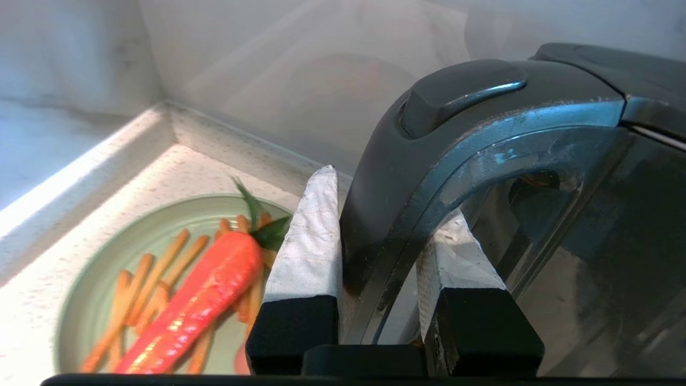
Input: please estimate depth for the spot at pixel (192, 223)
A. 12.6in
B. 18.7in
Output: A
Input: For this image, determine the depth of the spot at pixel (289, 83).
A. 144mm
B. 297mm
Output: B
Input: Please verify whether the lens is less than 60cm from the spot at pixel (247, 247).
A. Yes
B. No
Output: A
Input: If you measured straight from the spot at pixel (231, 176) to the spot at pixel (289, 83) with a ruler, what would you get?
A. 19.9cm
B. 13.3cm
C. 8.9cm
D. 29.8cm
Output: B
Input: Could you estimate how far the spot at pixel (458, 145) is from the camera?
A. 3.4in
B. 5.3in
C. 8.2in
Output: A
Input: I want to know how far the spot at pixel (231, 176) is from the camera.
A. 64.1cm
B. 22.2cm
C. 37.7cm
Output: C
